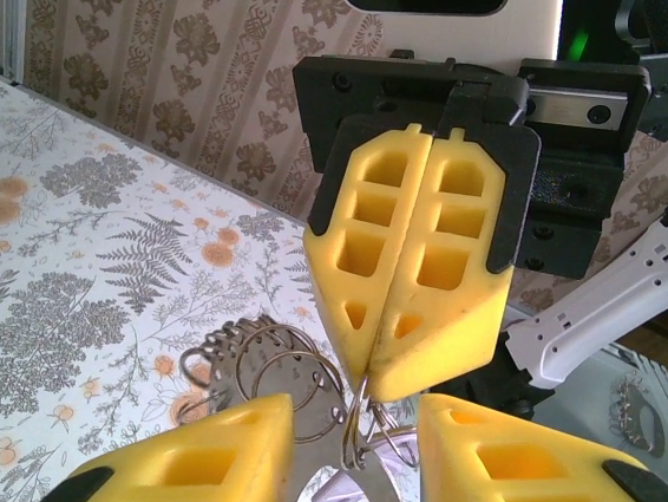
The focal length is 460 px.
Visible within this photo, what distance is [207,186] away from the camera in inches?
27.00

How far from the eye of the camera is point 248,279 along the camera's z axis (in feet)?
1.95

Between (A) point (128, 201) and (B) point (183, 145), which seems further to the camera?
(B) point (183, 145)

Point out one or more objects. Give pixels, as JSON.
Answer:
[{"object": "small key", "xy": [357, 496]}]

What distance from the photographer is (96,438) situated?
1.284 feet

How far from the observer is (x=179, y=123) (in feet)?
2.40

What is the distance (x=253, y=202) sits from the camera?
706 millimetres

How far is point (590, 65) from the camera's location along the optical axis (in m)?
0.13

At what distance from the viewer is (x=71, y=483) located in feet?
0.20

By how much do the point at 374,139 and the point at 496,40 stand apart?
4.8 cm

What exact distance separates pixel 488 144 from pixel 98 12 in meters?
0.72

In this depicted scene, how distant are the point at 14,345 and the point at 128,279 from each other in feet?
0.41

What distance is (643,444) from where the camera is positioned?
71.3 centimetres

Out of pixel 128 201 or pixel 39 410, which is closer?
pixel 39 410

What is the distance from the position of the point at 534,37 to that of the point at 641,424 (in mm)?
850

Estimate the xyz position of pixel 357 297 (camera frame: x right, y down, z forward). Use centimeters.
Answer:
(0.5, 1.0, 10.4)

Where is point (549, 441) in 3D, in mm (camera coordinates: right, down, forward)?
(33, 29, 69)
